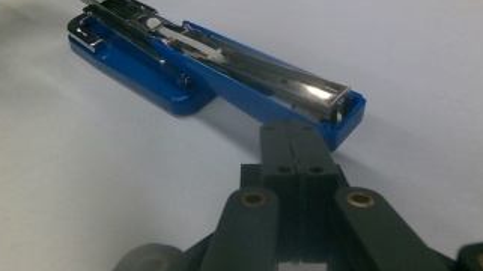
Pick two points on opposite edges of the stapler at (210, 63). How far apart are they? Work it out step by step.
Real size ≈ 4.6 cm
Opposite edges: (188, 114), (223, 35)
Size in the image = √((223 - 188)² + (114 - 35)²) = 86 px
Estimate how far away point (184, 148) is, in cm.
16.2
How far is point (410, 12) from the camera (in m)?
0.223
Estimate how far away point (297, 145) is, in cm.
8.6
